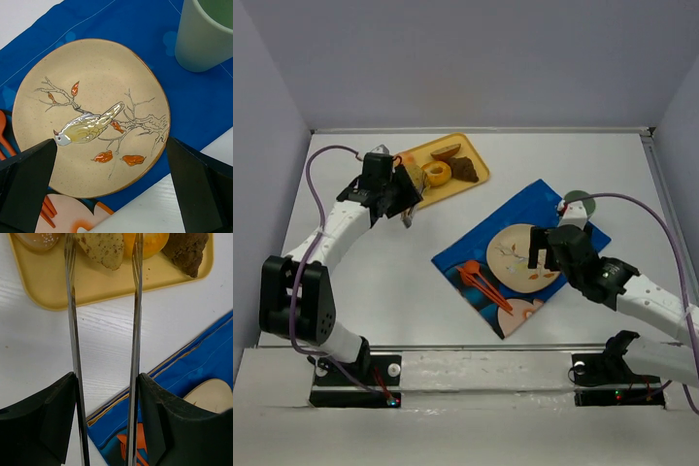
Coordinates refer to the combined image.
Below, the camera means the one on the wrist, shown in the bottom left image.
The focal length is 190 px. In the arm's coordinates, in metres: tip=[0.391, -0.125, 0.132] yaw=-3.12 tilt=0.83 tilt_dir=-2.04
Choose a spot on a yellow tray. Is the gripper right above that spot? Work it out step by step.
Yellow tray: at (55, 286)
Spot straight below the gripper: (70, 351)
Error right in the picture ≈ -0.015 m
Error up in the picture ≈ 0.080 m
Picture right, in the arm's axes = (cos(yaw), sin(yaw)) = (cos(-3.12), sin(-3.12)) = (-1.000, -0.022)
Picture up, in the arm's axes = (-sin(yaw), cos(yaw)) = (0.022, -1.000)
Move = error right × picture right + error up × picture up = -0.015 × (-1.000, -0.022) + 0.080 × (0.022, -1.000) = (0.017, -0.080) m
New position = tip + move = (0.391, -0.125) + (0.017, -0.080) = (0.408, -0.205) m
Length of the move = √(0.017² + (-0.080)²) = 0.082 m
Lined up (within 0.02 m)? 0.082 ≥ 0.02, so no
